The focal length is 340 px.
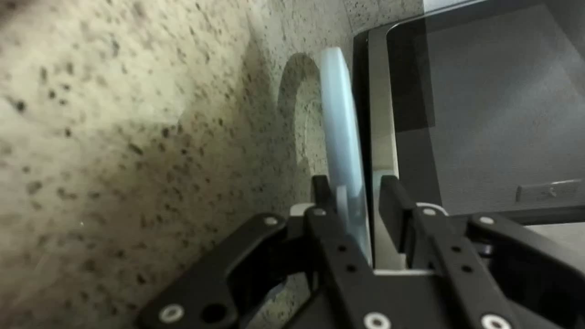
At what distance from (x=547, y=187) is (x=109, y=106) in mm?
288

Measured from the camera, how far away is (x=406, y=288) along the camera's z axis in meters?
0.091

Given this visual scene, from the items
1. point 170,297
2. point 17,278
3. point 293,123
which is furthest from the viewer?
point 293,123

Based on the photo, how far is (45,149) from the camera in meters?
0.073

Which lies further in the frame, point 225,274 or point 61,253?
point 225,274

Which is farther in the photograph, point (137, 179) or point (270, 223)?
point (270, 223)

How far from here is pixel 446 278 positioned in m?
0.087

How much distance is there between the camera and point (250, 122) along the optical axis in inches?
6.31

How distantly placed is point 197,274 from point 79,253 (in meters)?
0.030

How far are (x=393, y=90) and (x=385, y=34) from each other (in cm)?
11.7

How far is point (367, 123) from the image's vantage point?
37.7 cm

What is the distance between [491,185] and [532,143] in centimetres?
5.4

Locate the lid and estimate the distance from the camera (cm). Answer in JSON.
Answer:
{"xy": [339, 119], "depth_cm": 15.5}

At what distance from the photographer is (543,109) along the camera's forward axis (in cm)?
29.2

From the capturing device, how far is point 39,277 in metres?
0.068

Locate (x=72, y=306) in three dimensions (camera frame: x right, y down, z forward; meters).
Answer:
(-0.048, 0.031, 0.073)

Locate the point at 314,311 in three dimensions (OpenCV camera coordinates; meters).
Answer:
(0.005, 0.037, 0.084)

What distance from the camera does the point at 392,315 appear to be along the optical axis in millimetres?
72
